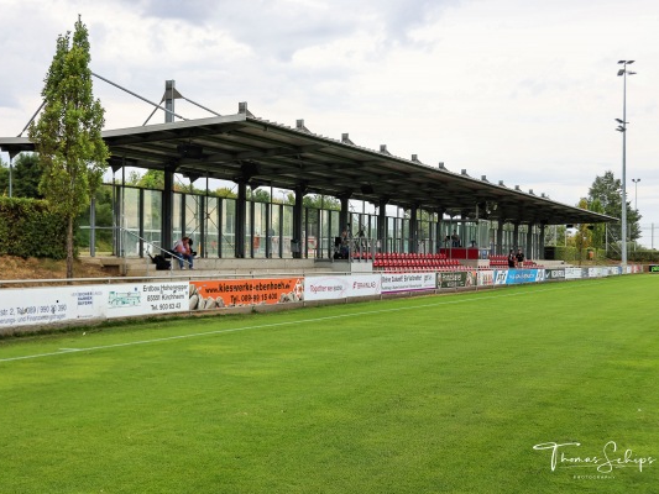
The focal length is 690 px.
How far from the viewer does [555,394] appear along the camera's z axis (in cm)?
892

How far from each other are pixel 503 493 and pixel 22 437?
181 inches

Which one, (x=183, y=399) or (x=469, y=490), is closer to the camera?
(x=469, y=490)

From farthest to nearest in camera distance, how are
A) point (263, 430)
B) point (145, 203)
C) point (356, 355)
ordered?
point (145, 203) → point (356, 355) → point (263, 430)

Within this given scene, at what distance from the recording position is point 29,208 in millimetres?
21634

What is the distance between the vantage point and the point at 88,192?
66.9ft

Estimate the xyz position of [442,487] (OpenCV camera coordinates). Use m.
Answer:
(0.87, 1.86, 5.34)

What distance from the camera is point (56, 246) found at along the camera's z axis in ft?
74.2

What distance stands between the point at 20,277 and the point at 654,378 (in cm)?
1688

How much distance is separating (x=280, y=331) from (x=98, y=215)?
14802 mm

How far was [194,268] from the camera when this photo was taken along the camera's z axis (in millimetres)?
27160

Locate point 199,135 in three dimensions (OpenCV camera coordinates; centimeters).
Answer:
(-427, -368, 2248)

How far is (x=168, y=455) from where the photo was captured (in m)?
6.13

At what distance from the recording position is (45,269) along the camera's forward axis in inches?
846

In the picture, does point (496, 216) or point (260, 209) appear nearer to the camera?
point (260, 209)

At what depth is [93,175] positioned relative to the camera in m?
20.5

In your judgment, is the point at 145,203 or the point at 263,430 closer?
the point at 263,430

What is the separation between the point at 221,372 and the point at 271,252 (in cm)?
2701

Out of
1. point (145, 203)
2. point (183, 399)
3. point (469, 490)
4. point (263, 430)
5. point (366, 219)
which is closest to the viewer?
point (469, 490)

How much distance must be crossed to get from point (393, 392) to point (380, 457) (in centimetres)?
298

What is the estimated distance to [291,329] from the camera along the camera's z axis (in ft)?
55.9

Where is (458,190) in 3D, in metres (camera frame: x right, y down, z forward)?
(7.96, -3.48, 42.67)

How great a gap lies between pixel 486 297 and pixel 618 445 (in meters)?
24.2
